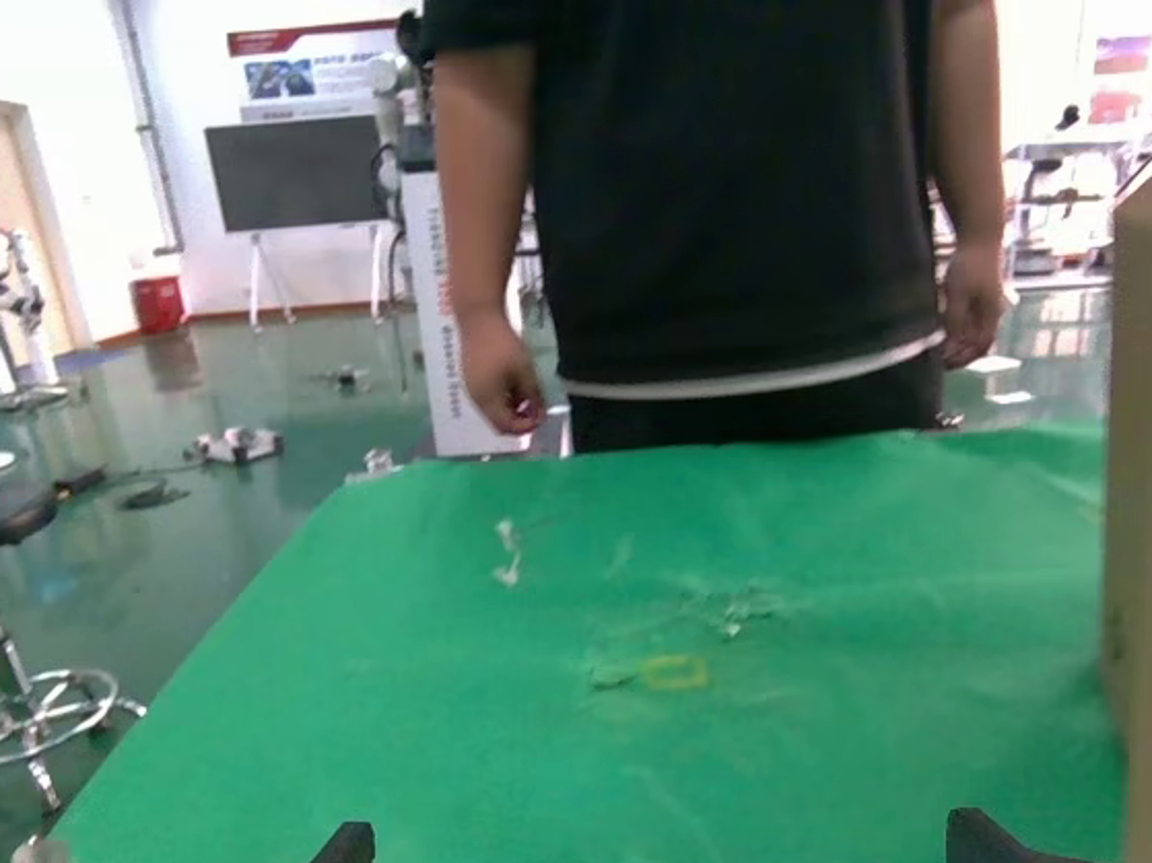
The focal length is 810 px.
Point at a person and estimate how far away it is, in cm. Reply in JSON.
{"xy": [726, 206], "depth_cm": 75.5}
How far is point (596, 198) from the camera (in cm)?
76.9
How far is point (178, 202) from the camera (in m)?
5.83
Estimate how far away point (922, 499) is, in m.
0.69
